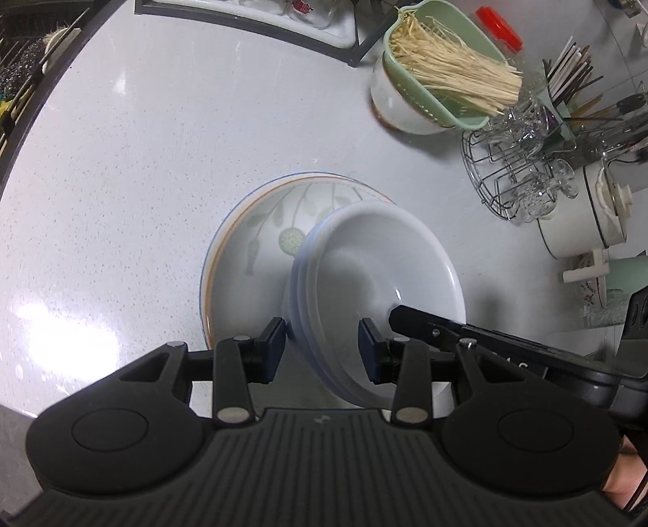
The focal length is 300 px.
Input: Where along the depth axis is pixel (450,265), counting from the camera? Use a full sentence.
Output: The estimated depth of pixel (450,265) from the camera is 181 mm.
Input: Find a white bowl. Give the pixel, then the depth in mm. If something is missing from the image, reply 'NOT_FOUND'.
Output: (396,110), 280 mm
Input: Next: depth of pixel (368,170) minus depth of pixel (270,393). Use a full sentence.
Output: Taking pixel (270,393) as the reference, pixel (368,170) is farther away by 104 mm.
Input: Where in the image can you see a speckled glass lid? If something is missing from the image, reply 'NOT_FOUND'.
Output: NOT_FOUND
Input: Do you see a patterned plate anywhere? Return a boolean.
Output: True
